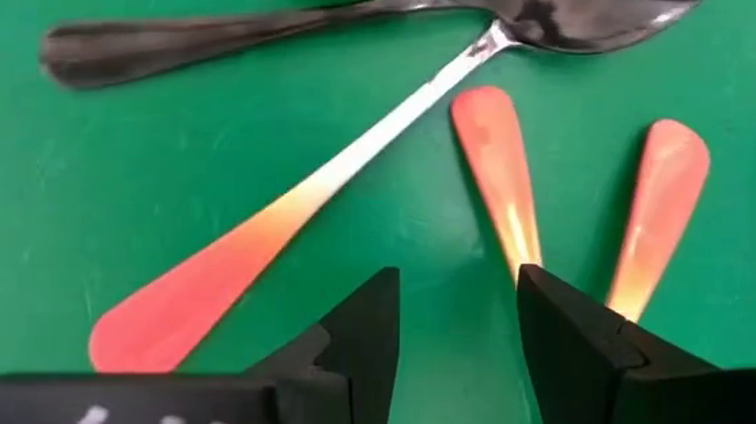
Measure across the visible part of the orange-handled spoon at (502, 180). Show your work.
Actual span: about 1.5 cm
Edges: (478, 188), (529, 172)
Apparent span = sqrt((529 - 478)^2 + (188 - 172)^2) = 53 px
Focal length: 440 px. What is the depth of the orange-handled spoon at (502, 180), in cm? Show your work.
Distance = focal length * actual span / apparent span = 440 * 1.5 / 53 = 12.5 cm
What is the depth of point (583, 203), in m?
0.13
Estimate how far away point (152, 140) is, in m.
0.11
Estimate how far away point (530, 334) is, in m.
0.10
